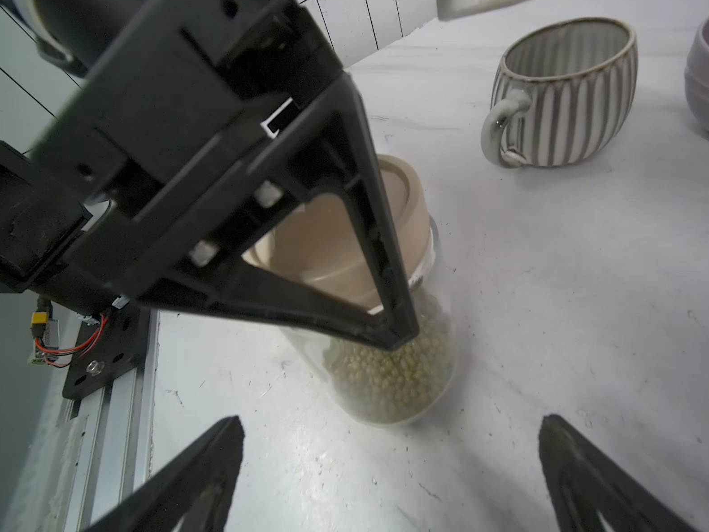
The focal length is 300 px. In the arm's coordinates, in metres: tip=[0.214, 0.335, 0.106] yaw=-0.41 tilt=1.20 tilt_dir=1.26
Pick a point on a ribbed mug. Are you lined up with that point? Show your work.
Ribbed mug: pixel (565, 86)
Where the gripper would land if lowered vertically: (430, 480)
Error right in the image ≈ 0.121 m
Error up in the image ≈ 0.193 m
Image right, in the arm's axes = (cos(yaw), sin(yaw)) = (cos(-0.41), sin(-0.41)) = (0.917, -0.399)
Image up, in the arm's axes = (-sin(yaw), cos(yaw)) = (0.399, 0.917)
Move = error right · image right + error up · image up = 0.121 · (0.917, -0.399) + 0.193 · (0.399, 0.917) = (0.188, 0.129) m
Goal = tip + move = (0.214, 0.335) + (0.188, 0.129) = (0.402, 0.464) m
Length of the move = √(0.188² + 0.129²) = 0.228 m
Lined up (within 0.02 m)? 0.228 ≥ 0.02, so no
